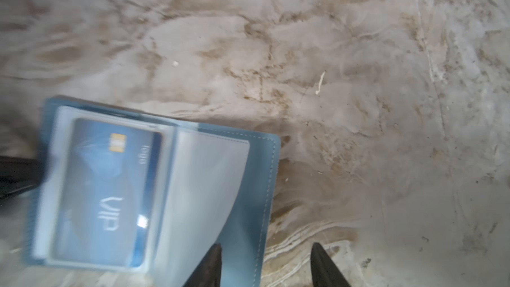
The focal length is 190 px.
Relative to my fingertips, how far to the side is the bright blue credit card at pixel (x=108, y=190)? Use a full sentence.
The TCP must translate sideways to align with the bright blue credit card at pixel (x=108, y=190), by 10.5 cm to the left.
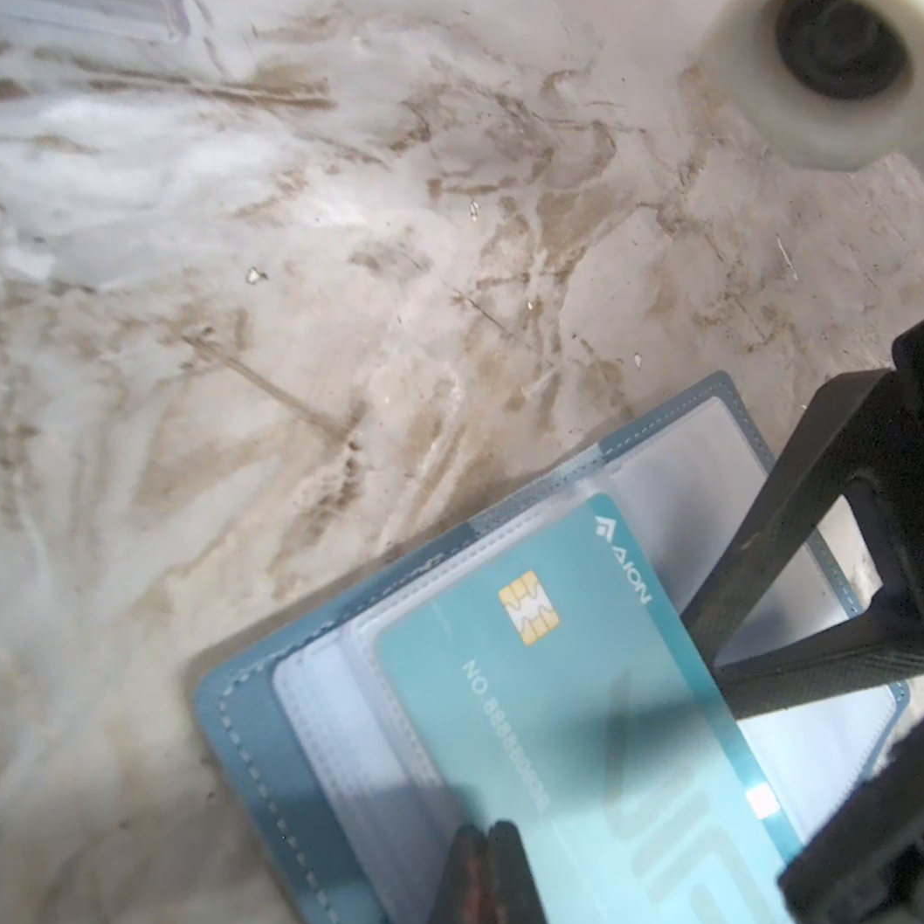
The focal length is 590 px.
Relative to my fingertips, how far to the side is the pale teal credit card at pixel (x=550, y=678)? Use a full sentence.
The TCP must translate sideways to align with the pale teal credit card at pixel (x=550, y=678), by 1.2 cm to the right.
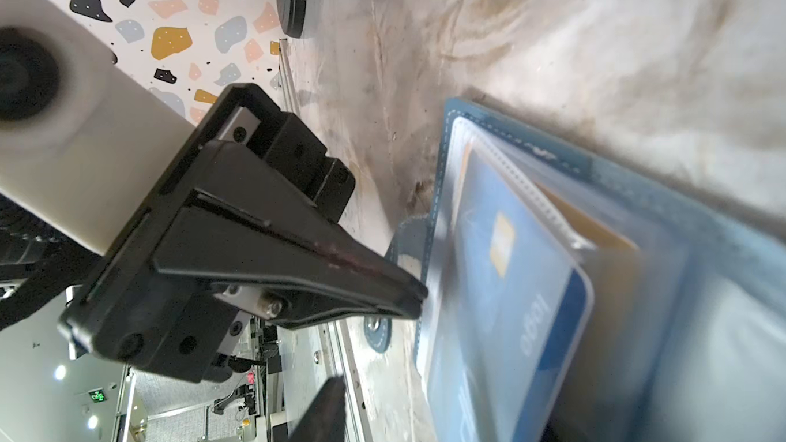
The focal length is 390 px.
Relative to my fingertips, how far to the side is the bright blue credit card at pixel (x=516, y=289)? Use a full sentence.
The TCP must translate sideways to align with the bright blue credit card at pixel (x=516, y=289), by 1.8 cm to the right.
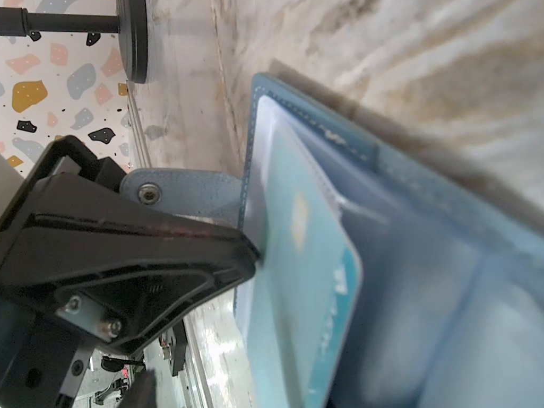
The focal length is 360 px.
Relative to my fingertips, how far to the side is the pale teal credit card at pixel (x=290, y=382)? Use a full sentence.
The TCP must translate sideways to align with the pale teal credit card at pixel (x=290, y=382), by 1.5 cm to the right.
